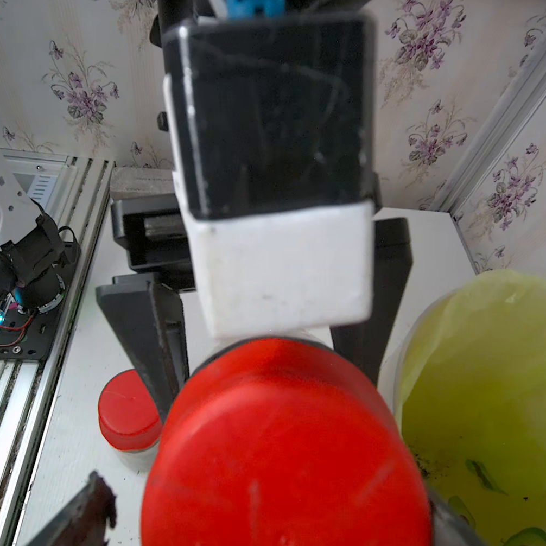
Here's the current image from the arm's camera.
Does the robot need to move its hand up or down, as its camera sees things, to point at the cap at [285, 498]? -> up
